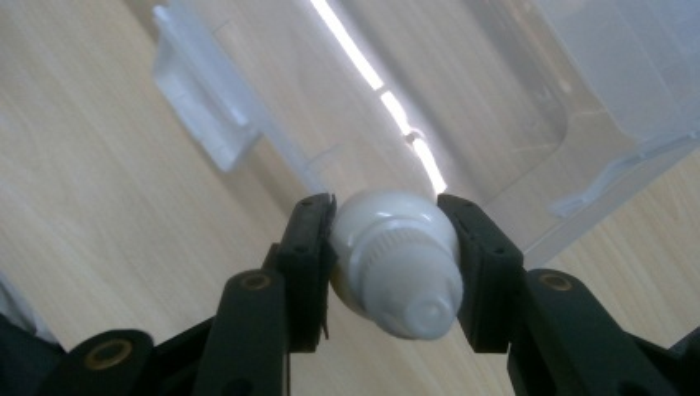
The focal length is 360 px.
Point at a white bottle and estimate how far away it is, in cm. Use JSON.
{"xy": [398, 261], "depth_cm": 7.0}
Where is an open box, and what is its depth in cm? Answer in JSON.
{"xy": [496, 106], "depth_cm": 26.4}
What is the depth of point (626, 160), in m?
0.272
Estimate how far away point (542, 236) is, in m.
0.270
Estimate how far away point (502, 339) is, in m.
0.077
